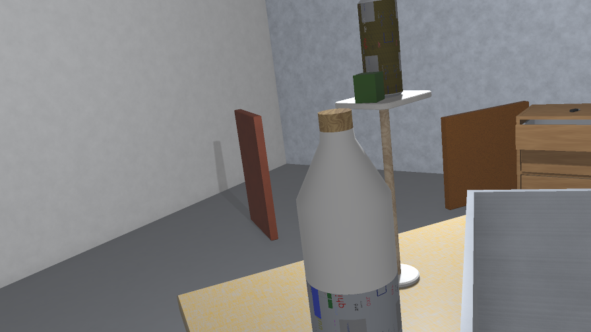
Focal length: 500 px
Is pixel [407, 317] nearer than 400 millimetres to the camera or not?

no

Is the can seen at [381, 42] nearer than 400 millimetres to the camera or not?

no

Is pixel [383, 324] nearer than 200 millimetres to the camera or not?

no

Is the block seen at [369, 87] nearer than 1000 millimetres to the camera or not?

yes

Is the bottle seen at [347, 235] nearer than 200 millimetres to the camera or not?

no

